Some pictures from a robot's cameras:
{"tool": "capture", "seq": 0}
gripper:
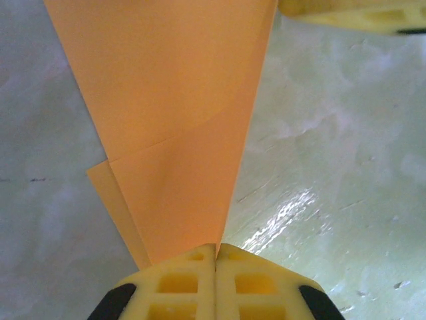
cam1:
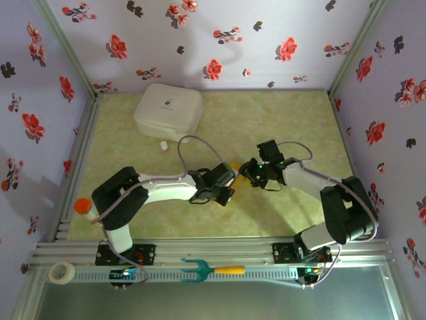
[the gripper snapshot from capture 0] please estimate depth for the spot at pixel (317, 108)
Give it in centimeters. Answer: The spot at pixel (317, 108) has a depth from the camera of 12.0 cm.
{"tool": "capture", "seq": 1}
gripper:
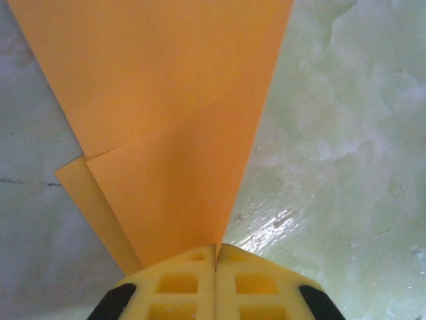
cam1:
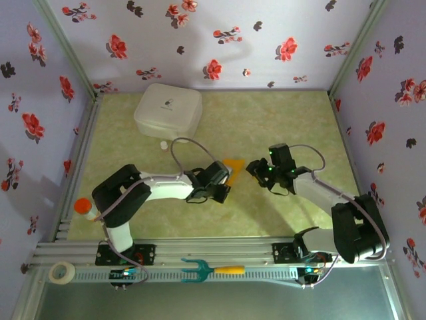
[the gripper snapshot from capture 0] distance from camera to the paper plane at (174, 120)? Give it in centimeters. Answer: Looking through the camera, the paper plane at (174, 120) is about 10.7 cm away.
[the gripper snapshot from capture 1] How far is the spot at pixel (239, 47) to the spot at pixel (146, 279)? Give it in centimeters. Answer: The spot at pixel (239, 47) and the spot at pixel (146, 279) sit about 8.5 cm from each other.
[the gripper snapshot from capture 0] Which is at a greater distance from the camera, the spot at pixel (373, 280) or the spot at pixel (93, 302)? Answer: Between the spot at pixel (93, 302) and the spot at pixel (373, 280), the one that lies farther from the camera is the spot at pixel (373, 280).
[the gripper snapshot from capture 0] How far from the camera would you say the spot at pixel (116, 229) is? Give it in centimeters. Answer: The estimated depth of the spot at pixel (116, 229) from the camera is 10.4 cm.
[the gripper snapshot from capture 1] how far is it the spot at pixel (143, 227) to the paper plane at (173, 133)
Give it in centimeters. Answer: The actual distance between the spot at pixel (143, 227) and the paper plane at (173, 133) is close to 3.4 cm.
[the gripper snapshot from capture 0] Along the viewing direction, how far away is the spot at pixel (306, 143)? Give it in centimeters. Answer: The distance between the lens and the spot at pixel (306, 143) is 11.9 cm.
